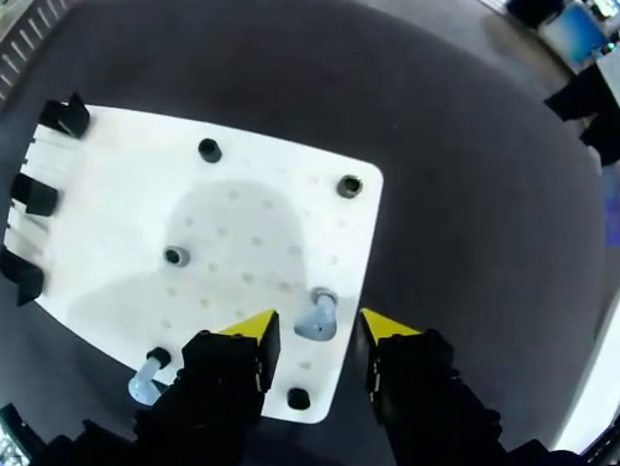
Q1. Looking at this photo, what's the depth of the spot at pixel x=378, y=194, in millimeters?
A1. approximately 143 millimeters

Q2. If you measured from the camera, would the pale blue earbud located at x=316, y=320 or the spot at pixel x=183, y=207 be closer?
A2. the pale blue earbud located at x=316, y=320

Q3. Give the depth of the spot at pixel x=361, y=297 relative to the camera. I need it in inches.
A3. approximately 5.6 inches

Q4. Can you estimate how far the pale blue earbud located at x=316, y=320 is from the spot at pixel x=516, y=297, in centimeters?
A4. approximately 16.0 centimeters

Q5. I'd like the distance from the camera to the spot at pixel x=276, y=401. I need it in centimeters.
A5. approximately 12.4 centimeters

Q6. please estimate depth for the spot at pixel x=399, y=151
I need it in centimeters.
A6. approximately 15.4 centimeters

